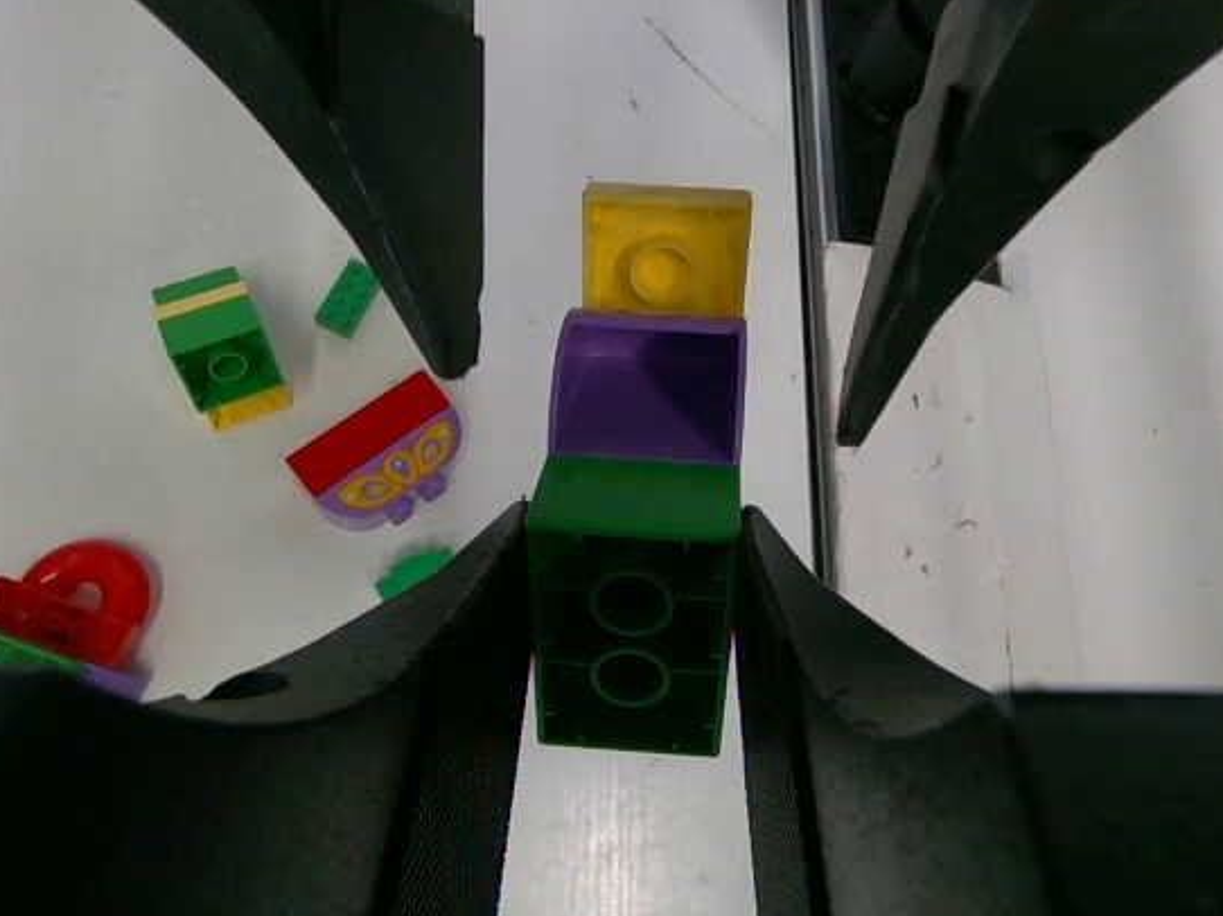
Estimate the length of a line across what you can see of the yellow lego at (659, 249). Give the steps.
Actual size ≈ 3.1 cm
Opposite edges: (585, 246), (745, 254)
Size in the image = √((745 - 585)² + (254 - 246)²) = 160 px
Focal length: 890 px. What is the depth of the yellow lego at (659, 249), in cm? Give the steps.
Distance from the camera = focal length · actual size / size in the image = 890 · 3.1 / 160 = 17.2 cm
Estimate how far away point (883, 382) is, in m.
0.148
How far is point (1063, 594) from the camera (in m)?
0.462
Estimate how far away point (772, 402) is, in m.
0.435
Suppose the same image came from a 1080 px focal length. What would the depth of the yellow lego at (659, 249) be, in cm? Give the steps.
Distance from the camera = focal length · actual size / size in the image = 1080 · 3.1 / 160 = 20.9 cm
